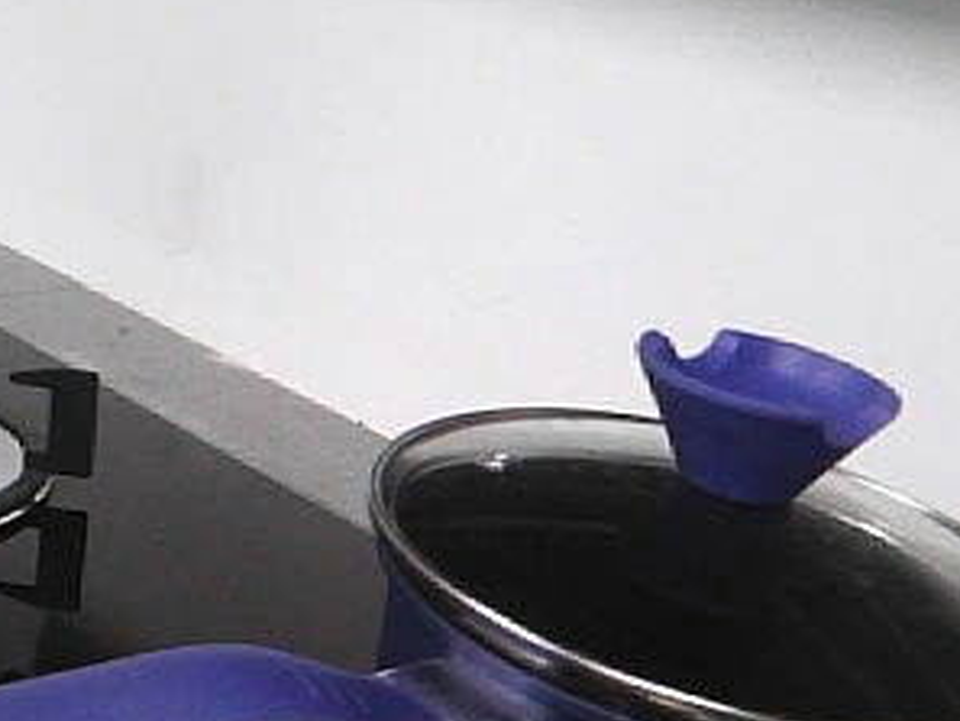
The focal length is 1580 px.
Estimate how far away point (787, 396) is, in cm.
37.7
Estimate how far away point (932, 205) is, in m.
0.601
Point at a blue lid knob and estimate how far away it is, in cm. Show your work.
Pixel: (764, 408)
Endpoints: (661, 417), (893, 417)
Span in the image = 893 - 661 = 232 px
True span ≈ 5.2 cm
Depth = focal length · true span / span in the image = 1580 · 5.2 / 232 = 35.4 cm
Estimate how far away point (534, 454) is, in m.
0.416
